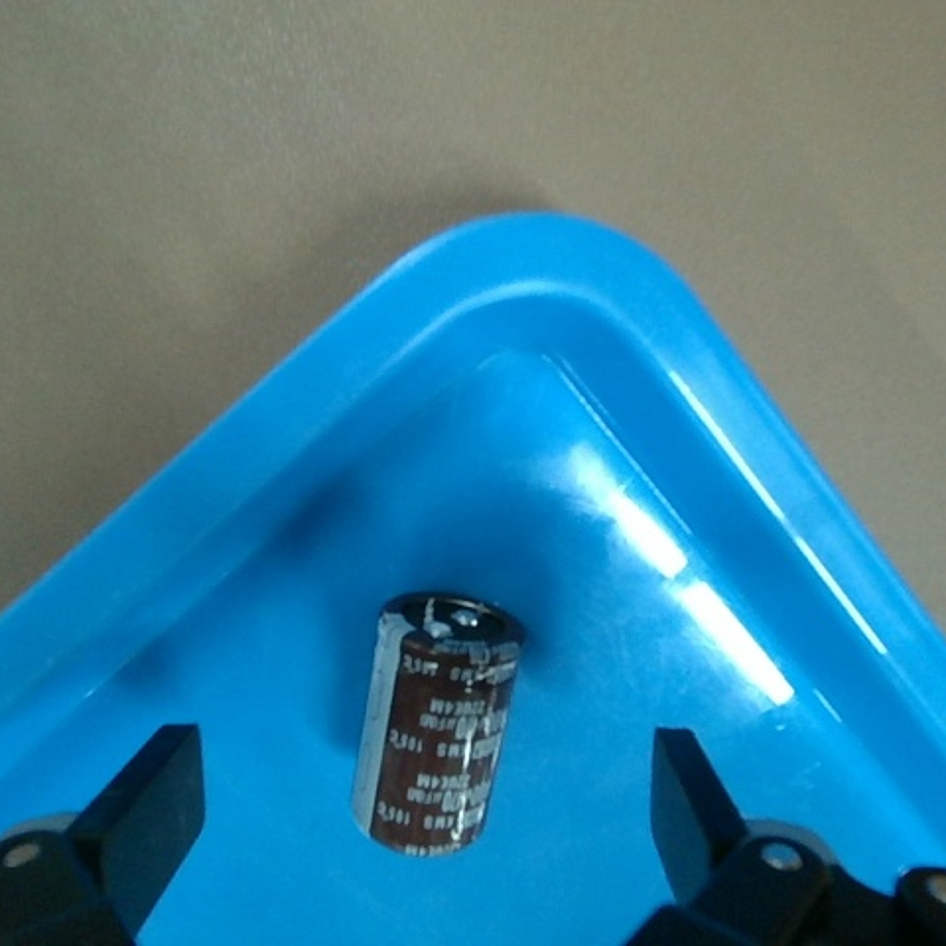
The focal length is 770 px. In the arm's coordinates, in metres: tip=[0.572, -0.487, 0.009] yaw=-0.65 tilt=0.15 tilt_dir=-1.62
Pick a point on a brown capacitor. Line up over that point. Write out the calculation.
Brown capacitor: pixel (440, 732)
Spot straight below the gripper: (427, 770)
Error right in the image ≈ 0.002 m
Error up in the image ≈ 0.018 m
Image right, in the arm's axes = (cos(yaw), sin(yaw)) = (cos(-0.65), sin(-0.65)) = (0.796, -0.605)
Image up, in the arm's axes = (-sin(yaw), cos(yaw)) = (0.605, 0.796)
Move = error right × image right + error up × image up = 0.002 × (0.796, -0.605) + 0.018 × (0.605, 0.796) = (0.012, 0.013) m
New position = tip + move = (0.572, -0.487) + (0.012, 0.013) = (0.584, -0.474) m
Distance to move = √(0.012² + 0.013²) = 0.018 m
Lined up before the move (within 0.02 m)? 0.018 < 0.02, so yes
